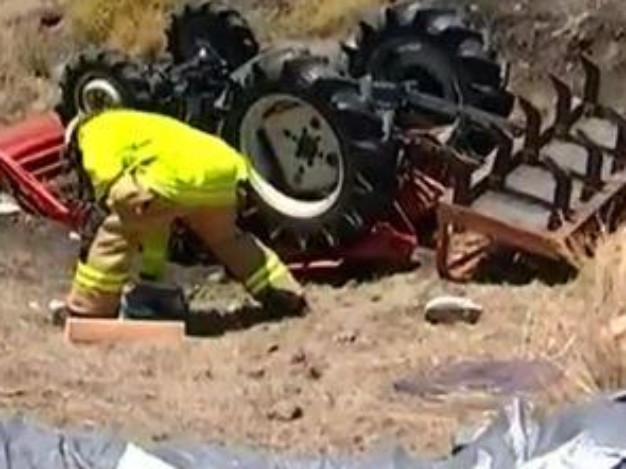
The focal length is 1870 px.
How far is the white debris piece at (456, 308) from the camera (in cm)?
772.7
